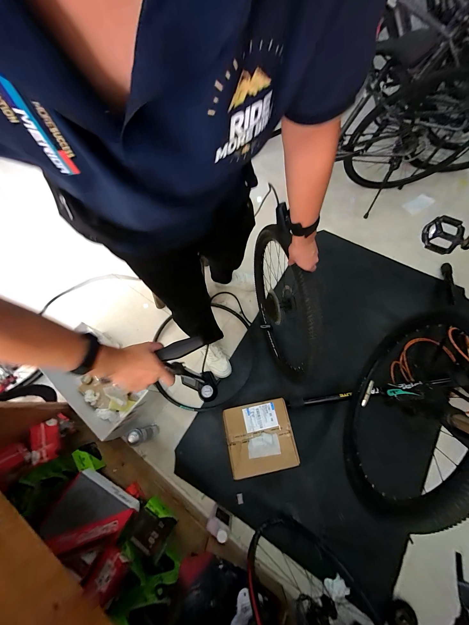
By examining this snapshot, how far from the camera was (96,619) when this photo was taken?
16.23 inches

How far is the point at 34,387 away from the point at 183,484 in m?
0.86

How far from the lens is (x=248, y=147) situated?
0.787ft

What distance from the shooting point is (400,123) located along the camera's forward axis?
133.6 cm

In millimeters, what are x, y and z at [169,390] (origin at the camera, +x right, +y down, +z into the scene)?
(-332, 398, 1190)

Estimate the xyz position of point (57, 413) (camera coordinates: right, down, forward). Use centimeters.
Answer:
(-73.2, 41.5, 95.8)

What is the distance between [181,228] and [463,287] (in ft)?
5.92

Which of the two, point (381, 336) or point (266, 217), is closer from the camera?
point (266, 217)

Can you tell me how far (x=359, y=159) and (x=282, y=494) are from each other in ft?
6.61

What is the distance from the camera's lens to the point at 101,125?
0.544ft

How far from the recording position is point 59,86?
14.1cm

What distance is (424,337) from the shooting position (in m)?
1.28

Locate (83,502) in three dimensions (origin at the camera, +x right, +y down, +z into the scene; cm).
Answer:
(-55.5, 70.0, 85.4)

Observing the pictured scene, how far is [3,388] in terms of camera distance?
102.1cm

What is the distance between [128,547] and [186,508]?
242mm

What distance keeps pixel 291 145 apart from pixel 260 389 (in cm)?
105.1

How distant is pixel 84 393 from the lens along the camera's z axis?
1.14 meters

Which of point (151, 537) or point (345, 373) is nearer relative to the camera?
point (151, 537)

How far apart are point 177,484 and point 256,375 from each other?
1.990ft

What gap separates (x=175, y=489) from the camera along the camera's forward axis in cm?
101.9

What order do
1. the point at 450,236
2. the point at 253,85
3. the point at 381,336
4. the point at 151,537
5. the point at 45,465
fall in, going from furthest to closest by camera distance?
the point at 381,336
the point at 45,465
the point at 151,537
the point at 450,236
the point at 253,85

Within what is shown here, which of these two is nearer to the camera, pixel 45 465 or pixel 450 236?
pixel 450 236

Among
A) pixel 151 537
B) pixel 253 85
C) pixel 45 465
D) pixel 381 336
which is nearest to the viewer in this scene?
pixel 253 85
